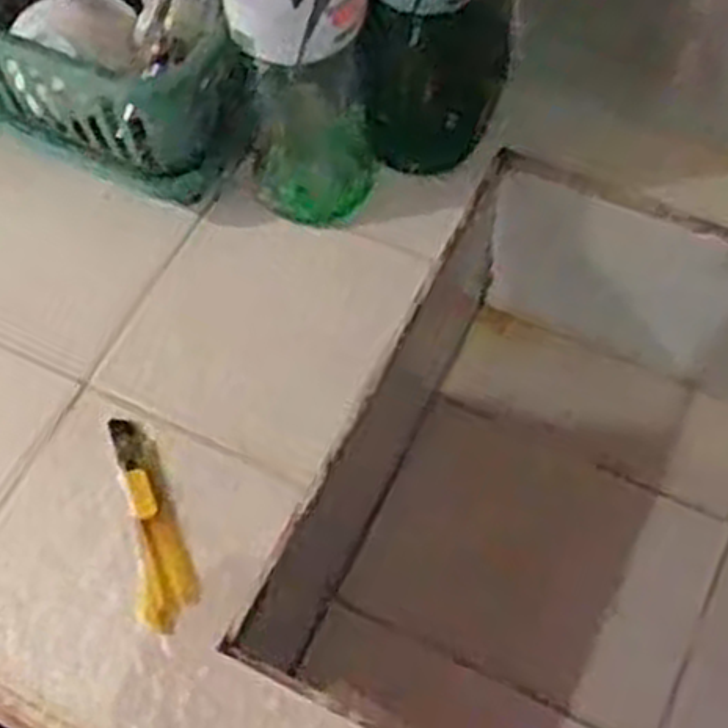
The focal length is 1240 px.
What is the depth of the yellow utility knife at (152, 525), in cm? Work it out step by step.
Edge pixels: (131, 420), (168, 634)
Real size across the line of sight ≈ 14.5 cm
Size in the image = √((168 − 131)² + (634 − 420)²) = 217 px
Depth = focal length × real size / size in the image = 1240 × 14.5 / 217 = 82.9 cm
